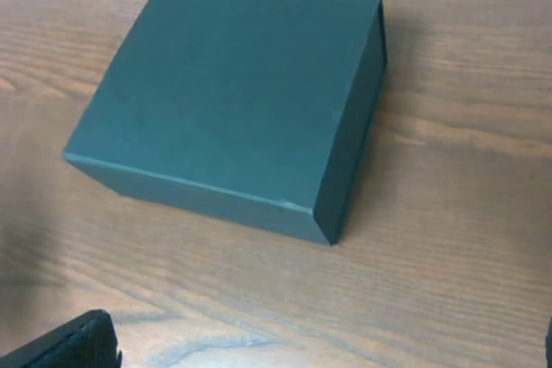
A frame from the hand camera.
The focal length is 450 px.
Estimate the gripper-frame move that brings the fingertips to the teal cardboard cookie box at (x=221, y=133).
7.3cm to the left / 2.7cm down / 21.9cm forward.
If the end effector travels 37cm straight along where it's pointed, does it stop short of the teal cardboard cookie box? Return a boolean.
False
